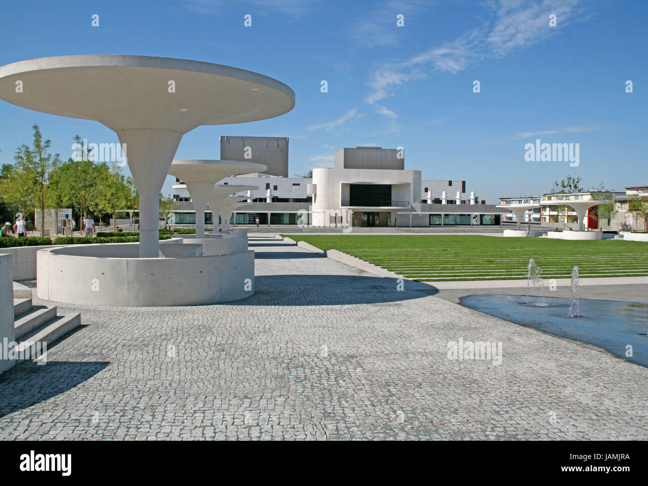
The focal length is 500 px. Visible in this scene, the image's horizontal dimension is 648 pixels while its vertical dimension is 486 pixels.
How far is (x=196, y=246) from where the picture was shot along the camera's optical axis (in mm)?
20211

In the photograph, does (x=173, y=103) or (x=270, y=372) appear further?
(x=173, y=103)

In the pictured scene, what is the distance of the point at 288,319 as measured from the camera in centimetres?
1033

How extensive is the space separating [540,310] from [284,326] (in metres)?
6.04

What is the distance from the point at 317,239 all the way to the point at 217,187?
1391cm

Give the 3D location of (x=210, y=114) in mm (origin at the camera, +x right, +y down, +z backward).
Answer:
(-2992, -3386, -13145)

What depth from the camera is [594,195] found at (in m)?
66.3

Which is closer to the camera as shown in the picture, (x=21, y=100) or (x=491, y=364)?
(x=491, y=364)

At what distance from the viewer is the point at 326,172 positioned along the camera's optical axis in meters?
75.3

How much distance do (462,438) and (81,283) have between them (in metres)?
9.88

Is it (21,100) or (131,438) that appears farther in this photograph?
(21,100)

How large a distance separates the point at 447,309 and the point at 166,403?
7435 mm

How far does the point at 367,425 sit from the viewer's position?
4964mm

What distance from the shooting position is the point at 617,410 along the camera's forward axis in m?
5.42

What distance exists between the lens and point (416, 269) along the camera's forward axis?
20057mm

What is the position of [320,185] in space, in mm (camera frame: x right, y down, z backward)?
(-534, -8648, -75626)

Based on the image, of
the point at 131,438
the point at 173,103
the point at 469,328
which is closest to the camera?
the point at 131,438

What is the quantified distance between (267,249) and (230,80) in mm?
22702

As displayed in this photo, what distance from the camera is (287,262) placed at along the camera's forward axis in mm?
24175

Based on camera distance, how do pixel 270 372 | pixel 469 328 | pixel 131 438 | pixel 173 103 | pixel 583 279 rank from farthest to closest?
pixel 583 279 > pixel 173 103 > pixel 469 328 > pixel 270 372 > pixel 131 438

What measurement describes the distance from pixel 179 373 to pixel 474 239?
4390 cm

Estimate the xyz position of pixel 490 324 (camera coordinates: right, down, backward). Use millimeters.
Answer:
(3301, 1610, -9924)

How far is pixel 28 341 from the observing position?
7.58 meters
